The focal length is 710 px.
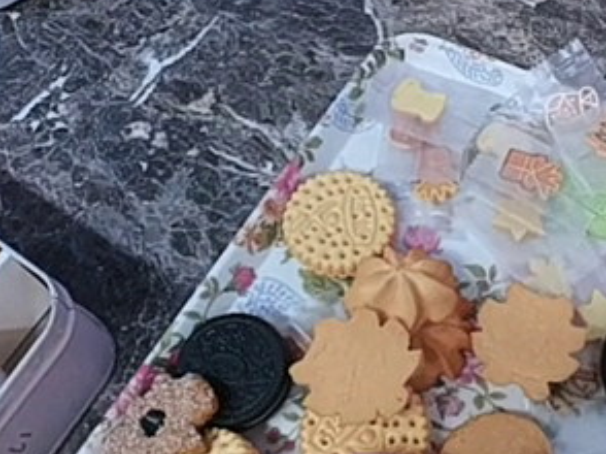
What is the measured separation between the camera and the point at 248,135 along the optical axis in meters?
0.339

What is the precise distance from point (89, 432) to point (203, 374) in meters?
0.058

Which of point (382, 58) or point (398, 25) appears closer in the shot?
point (382, 58)

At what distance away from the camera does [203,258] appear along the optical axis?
0.311 meters

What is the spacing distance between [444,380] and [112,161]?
19.2cm

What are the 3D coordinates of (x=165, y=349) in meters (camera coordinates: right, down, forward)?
(-0.054, 0.049, 0.276)

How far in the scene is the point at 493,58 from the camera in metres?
0.339

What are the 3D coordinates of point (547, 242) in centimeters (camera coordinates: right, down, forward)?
(10.0, 0.8, 28.0)

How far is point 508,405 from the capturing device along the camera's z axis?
0.836ft

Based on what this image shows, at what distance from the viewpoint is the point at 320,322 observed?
11.09 inches

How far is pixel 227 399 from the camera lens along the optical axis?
0.260 metres

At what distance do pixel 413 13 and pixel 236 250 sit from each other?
165 millimetres

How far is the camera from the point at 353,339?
0.252 m

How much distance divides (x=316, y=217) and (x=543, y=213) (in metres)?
0.095

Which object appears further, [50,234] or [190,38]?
[190,38]

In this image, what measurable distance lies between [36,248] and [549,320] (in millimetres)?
233

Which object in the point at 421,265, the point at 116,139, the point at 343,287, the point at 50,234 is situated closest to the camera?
the point at 421,265

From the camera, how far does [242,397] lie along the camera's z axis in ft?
0.849

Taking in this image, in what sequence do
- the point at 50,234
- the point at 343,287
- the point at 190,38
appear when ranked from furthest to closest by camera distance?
the point at 190,38
the point at 50,234
the point at 343,287

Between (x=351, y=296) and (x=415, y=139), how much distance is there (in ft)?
0.279

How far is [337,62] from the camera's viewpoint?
0.352m

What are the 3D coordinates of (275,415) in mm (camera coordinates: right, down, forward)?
(-11, 73, 268)

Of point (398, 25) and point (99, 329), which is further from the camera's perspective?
point (398, 25)
